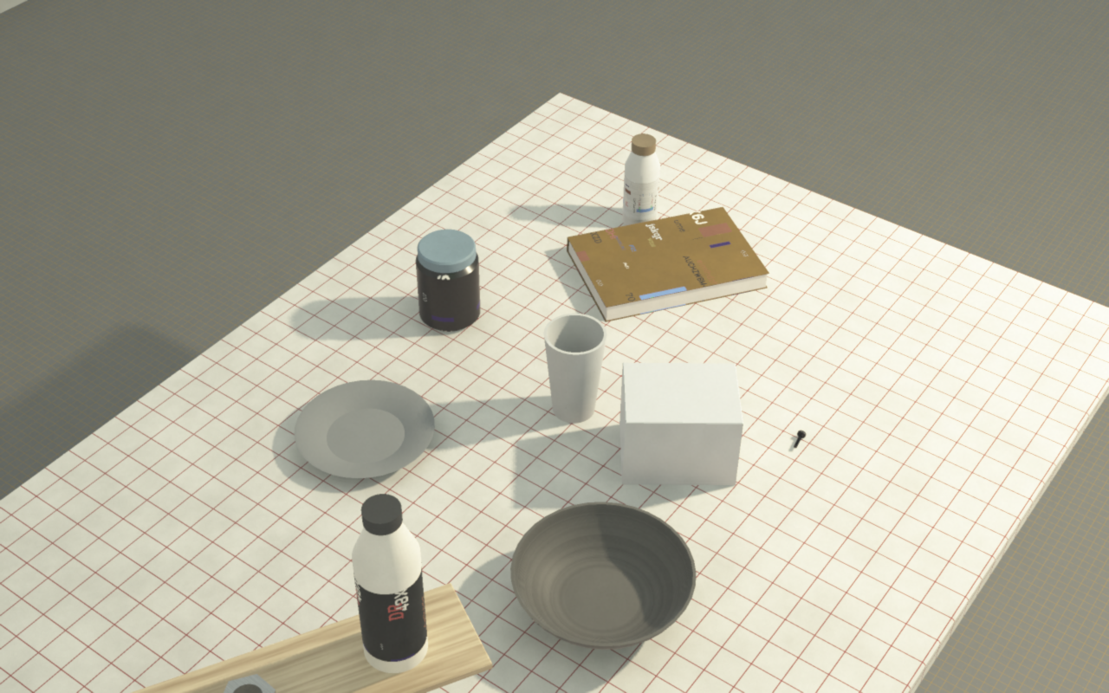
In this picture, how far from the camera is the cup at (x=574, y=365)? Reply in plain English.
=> The distance between the camera and the cup at (x=574, y=365) comes out to 5.0 feet.
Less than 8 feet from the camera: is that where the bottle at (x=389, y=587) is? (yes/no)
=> yes
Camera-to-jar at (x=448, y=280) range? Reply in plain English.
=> The jar at (x=448, y=280) appears at a camera distance of 5.4 feet.
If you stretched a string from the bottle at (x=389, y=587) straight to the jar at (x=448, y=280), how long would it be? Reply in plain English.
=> The bottle at (x=389, y=587) and the jar at (x=448, y=280) are 1.9 feet apart.
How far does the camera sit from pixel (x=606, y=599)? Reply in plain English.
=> Pixel (x=606, y=599) sits 4.6 feet from the camera.
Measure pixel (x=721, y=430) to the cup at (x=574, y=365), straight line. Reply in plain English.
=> The distance of pixel (x=721, y=430) from the cup at (x=574, y=365) is about 0.6 feet.
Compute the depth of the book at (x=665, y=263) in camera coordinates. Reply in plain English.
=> Relative to the camera, the book at (x=665, y=263) sits at a depth of 5.8 feet.
